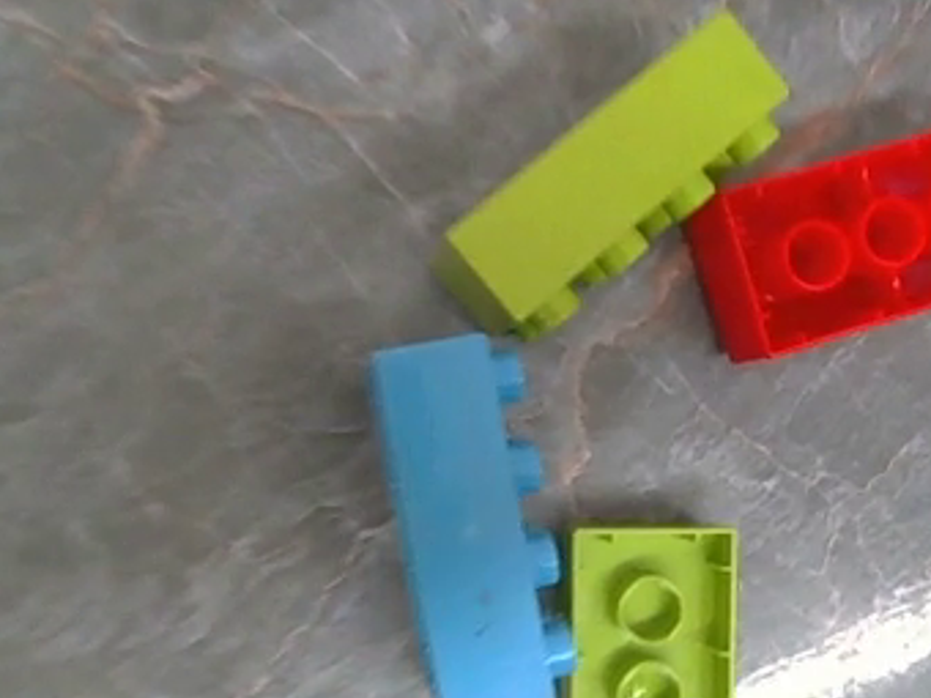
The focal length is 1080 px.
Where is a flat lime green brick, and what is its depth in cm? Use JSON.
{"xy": [650, 696], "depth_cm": 20.6}
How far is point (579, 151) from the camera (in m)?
0.181
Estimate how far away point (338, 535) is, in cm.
20.4
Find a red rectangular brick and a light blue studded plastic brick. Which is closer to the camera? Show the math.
Red rectangular brick: pixel (880, 269), depth: about 20.1 cm
Light blue studded plastic brick: pixel (458, 537), depth: about 17.7 cm
Compare the depths: 17.7 < 20.1
Closer: light blue studded plastic brick
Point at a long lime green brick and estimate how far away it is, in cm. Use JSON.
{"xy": [620, 173], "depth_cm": 18.2}
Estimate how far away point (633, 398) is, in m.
0.214
